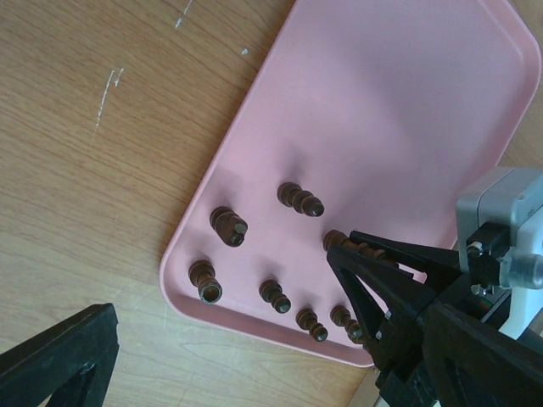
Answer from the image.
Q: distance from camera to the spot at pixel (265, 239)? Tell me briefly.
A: It's roughly 0.229 m from the lens.
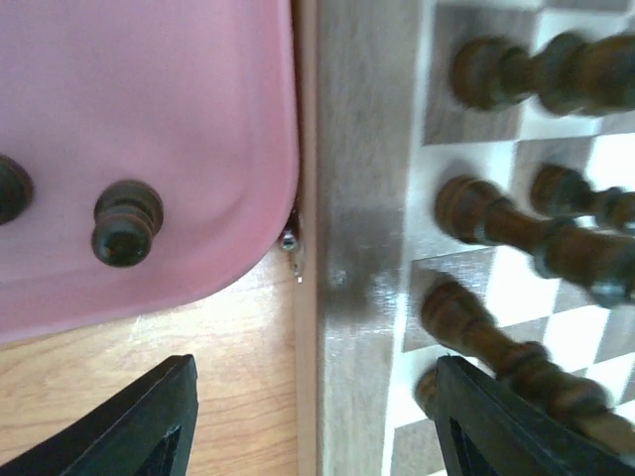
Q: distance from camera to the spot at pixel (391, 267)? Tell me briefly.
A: It's roughly 0.104 m from the lens.
